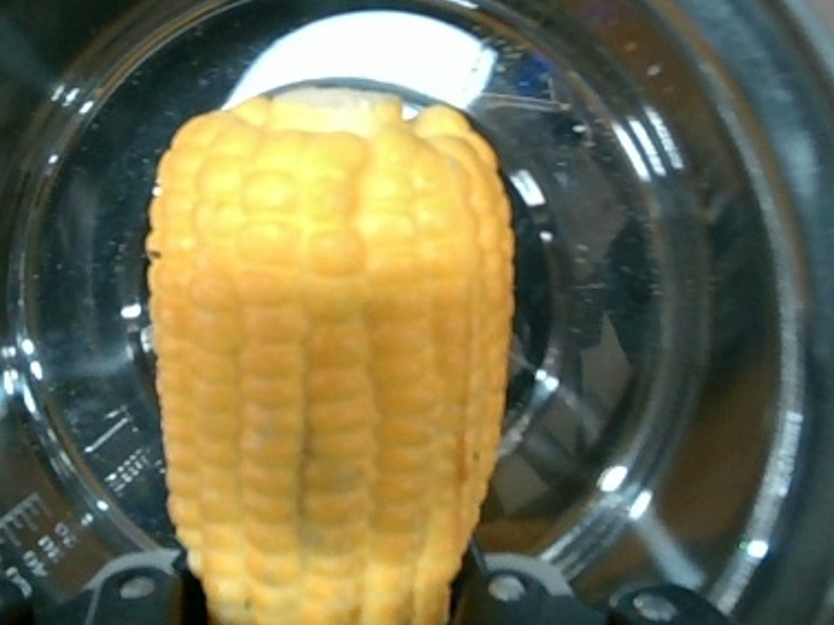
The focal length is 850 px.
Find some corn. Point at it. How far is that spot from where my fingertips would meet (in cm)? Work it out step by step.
Where the fingertips would meet: at (350, 522), depth ≈ 16.4 cm
Corn: at (328, 247), depth ≈ 9.7 cm
Ahead = object depth − fingertip depth = 9.7 − 16.4 = -6.7 cm
Right of the fingertips ≈ 0.2 cm
Down from the fingertips ≈ -5.6 cm
Total distance = √(ahead² + right² + down²) = √((-6.7)² + 0.2² + (-5.6)²) = 8.7 cm
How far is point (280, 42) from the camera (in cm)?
24.1
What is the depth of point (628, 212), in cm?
22.8
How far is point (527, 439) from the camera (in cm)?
25.1
